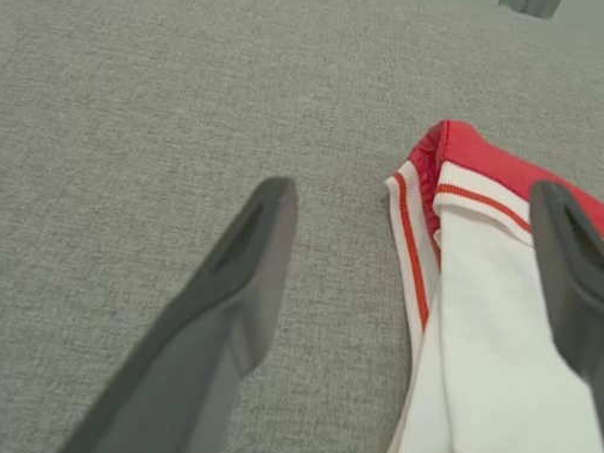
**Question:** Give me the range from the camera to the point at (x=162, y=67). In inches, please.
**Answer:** 10.7 inches

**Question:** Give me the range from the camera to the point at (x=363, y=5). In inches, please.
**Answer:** 13.8 inches

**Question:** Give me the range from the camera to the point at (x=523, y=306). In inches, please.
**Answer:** 8.0 inches

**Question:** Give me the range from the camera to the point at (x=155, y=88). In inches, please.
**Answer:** 10.3 inches

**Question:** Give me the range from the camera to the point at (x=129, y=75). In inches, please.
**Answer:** 10.5 inches

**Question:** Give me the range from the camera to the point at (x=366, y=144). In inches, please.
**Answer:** 10.2 inches

